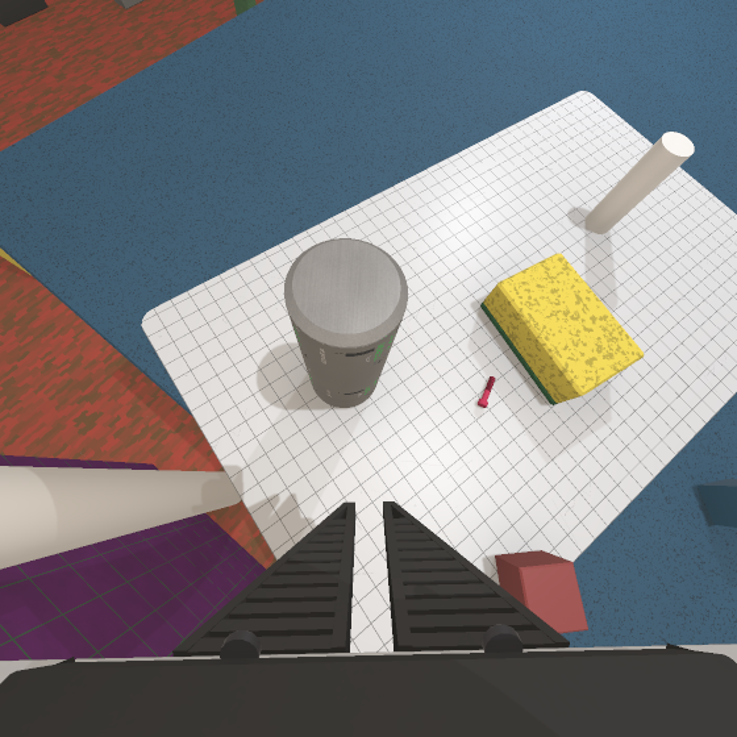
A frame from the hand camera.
[request] Which way is the spot at (x=299, y=290) from the gripper, left or right? Use a full sentence.
[reply] The side of the gripper that the spot at (x=299, y=290) is on is the left.
[request] Which way is the cylinder at (x=640, y=180) from the gripper, left or right? Use a full sentence.
[reply] The side of the gripper that the cylinder at (x=640, y=180) is on is the right.
[request] Which way is the bolt from the gripper, left or right? Use a full sentence.
[reply] The side of the gripper that the bolt is on is the right.
[request] Which way is the cube at (x=544, y=587) from the gripper, left or right? Use a full sentence.
[reply] The side of the gripper that the cube at (x=544, y=587) is on is the right.
[request] Which way is the sponge at (x=559, y=329) from the gripper, left or right? Use a full sentence.
[reply] The side of the gripper that the sponge at (x=559, y=329) is on is the right.
[request] Which way is the spot at (x=125, y=183) from the gripper, left or right? Use a full sentence.
[reply] The side of the gripper that the spot at (x=125, y=183) is on is the left.
[request] The cube at (x=544, y=587) — depth? [centimetres] Use a full sentence.
[reply] The distance from the camera to the cube at (x=544, y=587) is 19.5 centimeters.
[request] Can you tell which is nearer the fingertips, the spot at (x=415, y=411) or the can at (x=345, y=316)? Use a full sentence.
[reply] Of the two candidates, the spot at (x=415, y=411) and the can at (x=345, y=316), the one nearest the TCP is the can at (x=345, y=316).
